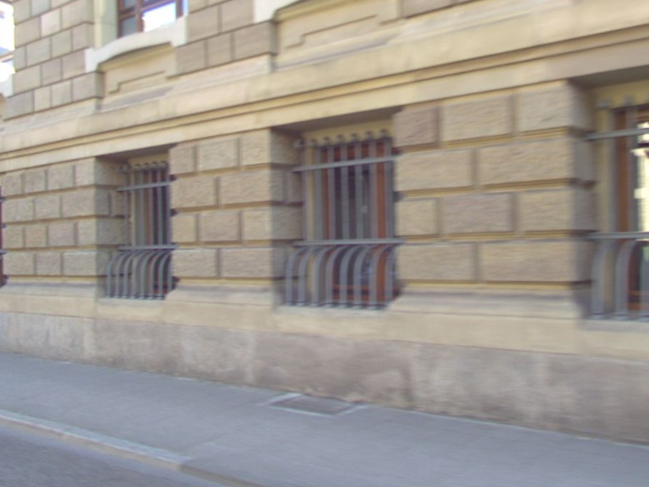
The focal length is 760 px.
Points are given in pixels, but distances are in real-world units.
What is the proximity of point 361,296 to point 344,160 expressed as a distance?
143 centimetres

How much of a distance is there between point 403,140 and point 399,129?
85 cm

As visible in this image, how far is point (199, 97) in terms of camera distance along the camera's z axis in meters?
8.45

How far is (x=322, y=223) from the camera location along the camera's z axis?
823 centimetres

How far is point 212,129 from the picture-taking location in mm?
8510

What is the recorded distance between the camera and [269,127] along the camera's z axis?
7.94 meters

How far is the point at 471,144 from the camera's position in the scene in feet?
21.1

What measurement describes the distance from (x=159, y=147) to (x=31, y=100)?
3213 mm

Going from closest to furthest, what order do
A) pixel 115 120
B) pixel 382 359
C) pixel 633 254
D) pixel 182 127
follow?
pixel 633 254 < pixel 382 359 < pixel 182 127 < pixel 115 120

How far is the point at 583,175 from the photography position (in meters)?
5.89

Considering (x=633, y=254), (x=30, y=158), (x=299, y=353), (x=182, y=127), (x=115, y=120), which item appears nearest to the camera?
(x=633, y=254)

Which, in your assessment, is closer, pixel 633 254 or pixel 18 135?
pixel 633 254

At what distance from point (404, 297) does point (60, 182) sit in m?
5.83

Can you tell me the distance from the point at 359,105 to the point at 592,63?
7.14 feet

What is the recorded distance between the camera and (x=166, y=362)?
8.88 m

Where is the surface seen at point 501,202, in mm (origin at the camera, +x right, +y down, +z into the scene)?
(1432, -318, 6175)

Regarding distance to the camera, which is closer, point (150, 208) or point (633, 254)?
point (633, 254)

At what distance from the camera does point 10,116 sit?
11515 mm

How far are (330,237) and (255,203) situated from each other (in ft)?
3.06

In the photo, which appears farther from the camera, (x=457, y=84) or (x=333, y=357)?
(x=333, y=357)

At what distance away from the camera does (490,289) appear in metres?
6.33

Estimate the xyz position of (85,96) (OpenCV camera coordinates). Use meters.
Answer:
(-3.19, -1.91, 10.25)

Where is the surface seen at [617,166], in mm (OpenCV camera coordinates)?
(2402, -613, 6239)
